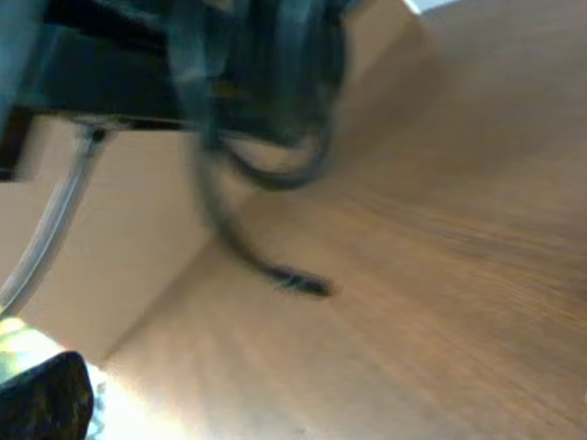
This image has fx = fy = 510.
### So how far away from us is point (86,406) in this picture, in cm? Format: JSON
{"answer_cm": 10.0}

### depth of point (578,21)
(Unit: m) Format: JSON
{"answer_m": 0.463}

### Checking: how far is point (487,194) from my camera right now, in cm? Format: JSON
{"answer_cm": 39.3}

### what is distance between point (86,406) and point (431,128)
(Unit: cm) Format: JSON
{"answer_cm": 49.7}

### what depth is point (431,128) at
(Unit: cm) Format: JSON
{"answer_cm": 53.9}

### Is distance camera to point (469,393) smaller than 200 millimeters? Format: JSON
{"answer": false}

